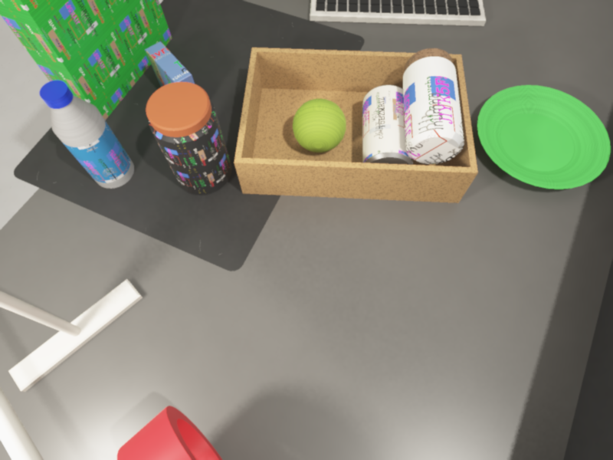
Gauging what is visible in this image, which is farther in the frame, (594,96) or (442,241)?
(594,96)

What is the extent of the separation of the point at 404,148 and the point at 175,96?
0.948 ft

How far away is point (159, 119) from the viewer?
18.69 inches

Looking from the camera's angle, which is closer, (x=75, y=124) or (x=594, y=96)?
(x=75, y=124)

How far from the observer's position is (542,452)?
1.492ft

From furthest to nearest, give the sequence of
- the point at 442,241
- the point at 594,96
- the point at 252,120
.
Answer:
1. the point at 594,96
2. the point at 252,120
3. the point at 442,241

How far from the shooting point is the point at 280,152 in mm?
623

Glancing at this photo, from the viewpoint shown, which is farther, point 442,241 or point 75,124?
point 442,241

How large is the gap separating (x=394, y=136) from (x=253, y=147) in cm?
20.3

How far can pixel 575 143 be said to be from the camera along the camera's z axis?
2.040 ft

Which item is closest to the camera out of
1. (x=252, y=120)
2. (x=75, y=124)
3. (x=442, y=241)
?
(x=75, y=124)

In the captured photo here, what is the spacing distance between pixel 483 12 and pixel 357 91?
279 mm

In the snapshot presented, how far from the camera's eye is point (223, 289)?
0.536 meters

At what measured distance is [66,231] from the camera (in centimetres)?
57.4

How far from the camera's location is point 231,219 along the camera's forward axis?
1.899 feet

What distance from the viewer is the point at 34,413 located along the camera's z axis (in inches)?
18.74

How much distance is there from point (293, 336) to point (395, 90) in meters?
0.357

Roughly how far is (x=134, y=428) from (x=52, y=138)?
1.448ft

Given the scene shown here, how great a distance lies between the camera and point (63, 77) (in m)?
0.577

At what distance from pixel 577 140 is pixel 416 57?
0.276 meters

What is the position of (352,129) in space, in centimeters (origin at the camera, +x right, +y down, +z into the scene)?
(6.9, -15.0, 63.9)

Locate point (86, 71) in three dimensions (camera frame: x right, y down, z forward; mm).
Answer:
(-303, -219, 587)

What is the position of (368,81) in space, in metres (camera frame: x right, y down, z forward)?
(0.094, -0.227, 0.651)
